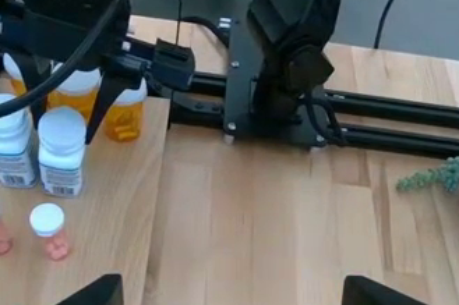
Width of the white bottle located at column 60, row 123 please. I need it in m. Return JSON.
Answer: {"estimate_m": 0.037}
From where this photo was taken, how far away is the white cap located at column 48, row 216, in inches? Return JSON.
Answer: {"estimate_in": 14.1}
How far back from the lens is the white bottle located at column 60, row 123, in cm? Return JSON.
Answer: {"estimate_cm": 37.2}
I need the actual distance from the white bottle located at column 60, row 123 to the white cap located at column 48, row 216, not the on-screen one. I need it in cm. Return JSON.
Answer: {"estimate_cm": 7.9}
